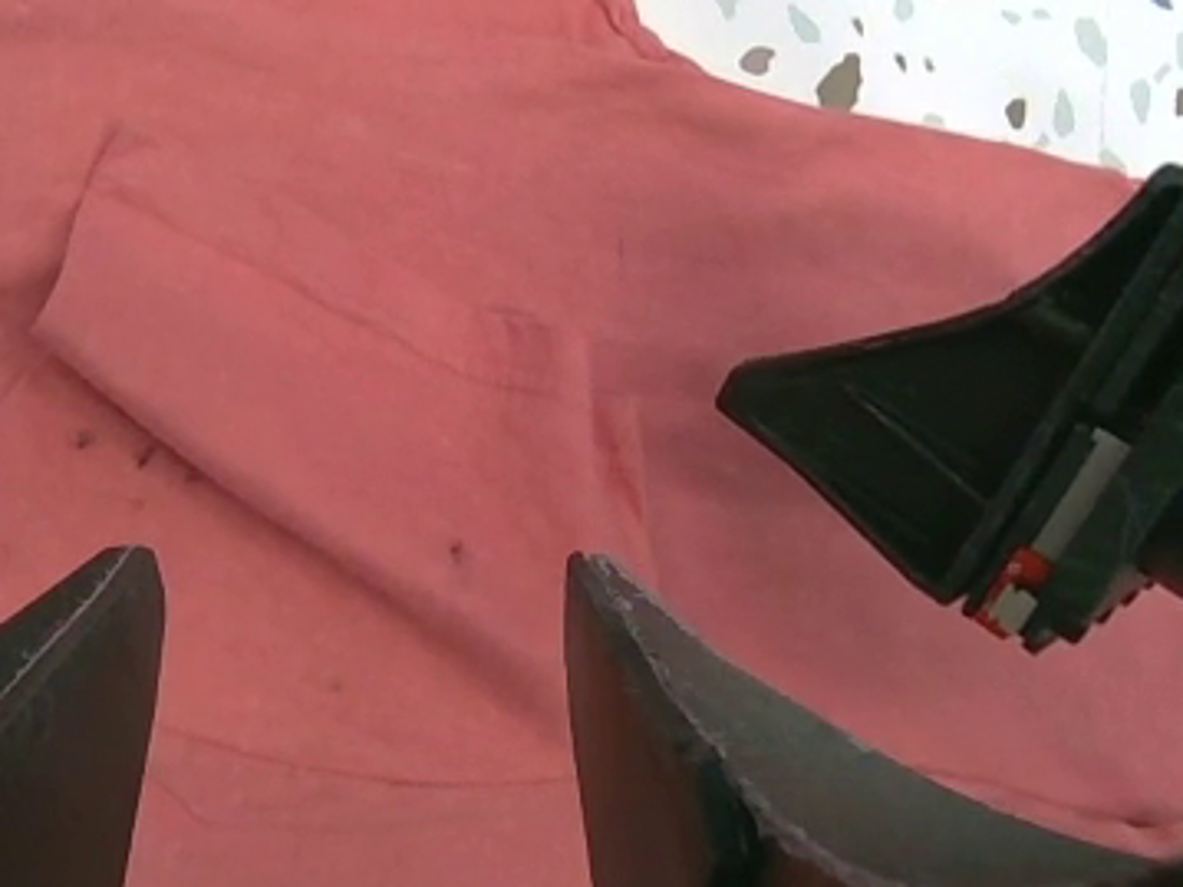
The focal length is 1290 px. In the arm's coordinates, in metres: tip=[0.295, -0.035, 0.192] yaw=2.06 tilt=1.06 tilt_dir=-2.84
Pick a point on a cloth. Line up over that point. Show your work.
Cloth: pixel (222, 186)
Where the gripper would land: (155, 594)
Error right in the picture ≈ 0.013 m
Error up in the picture ≈ 0.105 m
Picture right, in the arm's axes = (cos(yaw), sin(yaw)) = (cos(2.06), sin(2.06)) = (-0.470, 0.883)
Picture up, in the arm's axes = (-sin(yaw), cos(yaw)) = (-0.883, -0.470)
Move = error right × picture right + error up × picture up = 0.013 × (-0.470, 0.883) + 0.105 × (-0.883, -0.470) = (-0.099, -0.038) m
New position = tip + move = (0.295, -0.035) + (-0.099, -0.038) = (0.196, -0.073) m
Distance to move = √((-0.099)² + (-0.038)²) = 0.106 m
Lined up before the move (within 0.02 m)? 0.106 ≥ 0.02, so no
